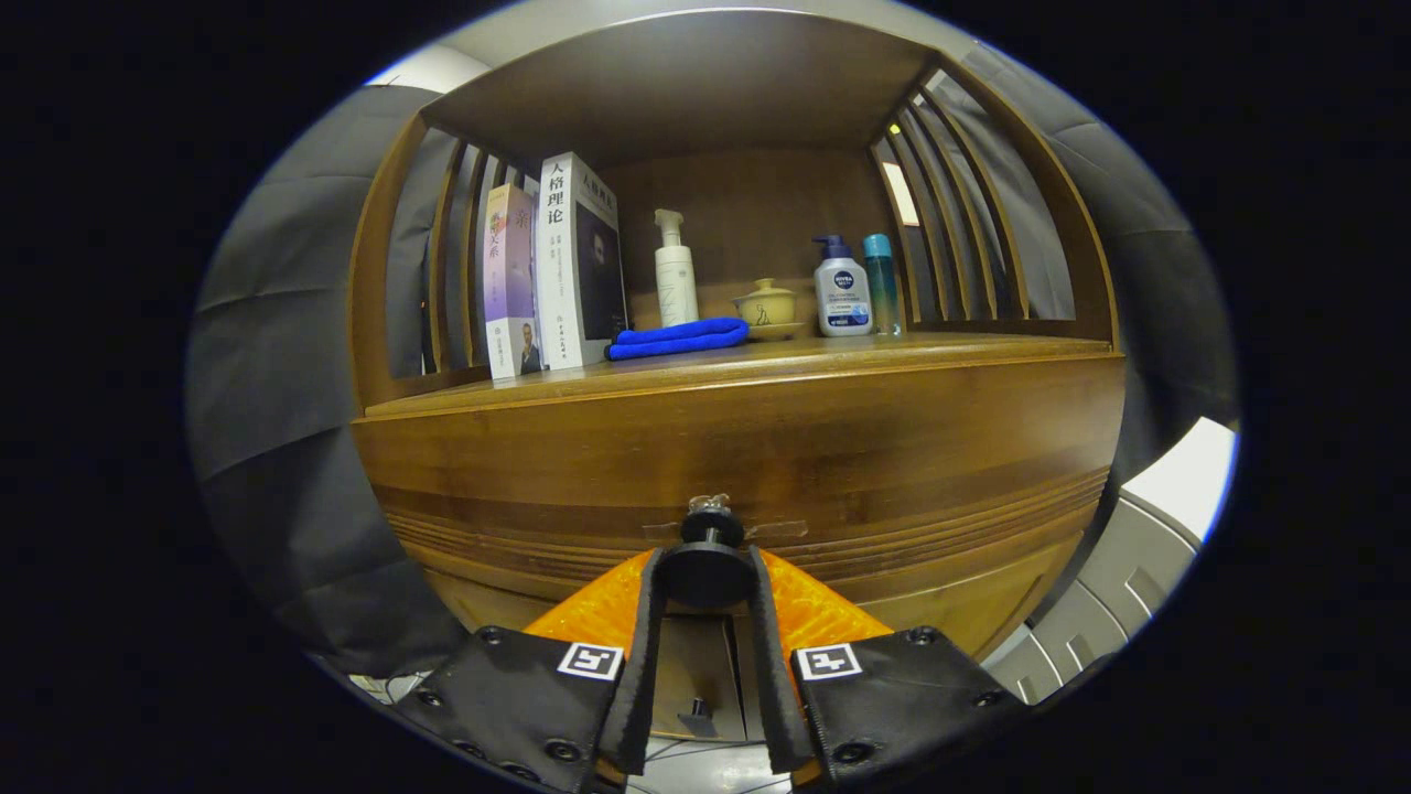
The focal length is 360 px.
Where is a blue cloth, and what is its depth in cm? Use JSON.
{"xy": [718, 332], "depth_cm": 34.3}
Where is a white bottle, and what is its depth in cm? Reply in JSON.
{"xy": [674, 255], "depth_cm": 37.3}
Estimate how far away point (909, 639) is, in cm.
6.2
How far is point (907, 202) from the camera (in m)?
0.367
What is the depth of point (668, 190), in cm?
44.7
